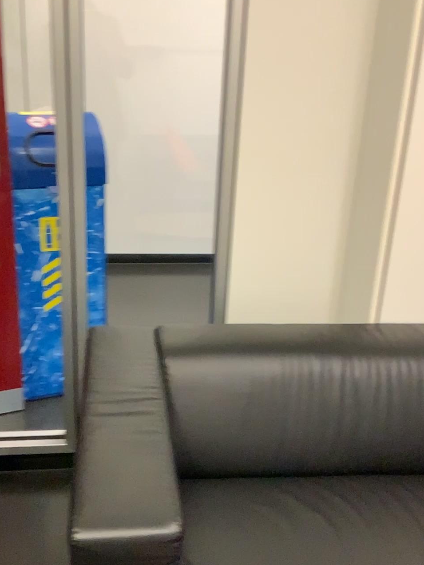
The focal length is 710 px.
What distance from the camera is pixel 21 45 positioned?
12.6 ft

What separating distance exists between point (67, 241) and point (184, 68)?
2.30 metres

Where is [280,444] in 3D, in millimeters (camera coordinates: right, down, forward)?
(171, 403, 1757)

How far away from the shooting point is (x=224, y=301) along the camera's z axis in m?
2.19

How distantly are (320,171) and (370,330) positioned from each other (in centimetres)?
52

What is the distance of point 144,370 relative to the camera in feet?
5.49

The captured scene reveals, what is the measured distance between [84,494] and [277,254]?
1126mm

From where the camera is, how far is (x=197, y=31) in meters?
4.03

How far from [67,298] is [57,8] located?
81cm

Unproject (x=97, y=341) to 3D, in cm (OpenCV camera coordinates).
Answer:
(-28, 15, 175)

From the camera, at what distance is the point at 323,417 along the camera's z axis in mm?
1779

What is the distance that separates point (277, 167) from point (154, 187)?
2.29 m

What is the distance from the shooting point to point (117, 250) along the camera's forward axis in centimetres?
436

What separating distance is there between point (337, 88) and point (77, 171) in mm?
776

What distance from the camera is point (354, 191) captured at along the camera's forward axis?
2077 millimetres

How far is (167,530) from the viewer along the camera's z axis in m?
1.17

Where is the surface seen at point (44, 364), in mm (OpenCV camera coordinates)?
(-634, 310, 2661)

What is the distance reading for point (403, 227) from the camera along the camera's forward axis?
1936 millimetres
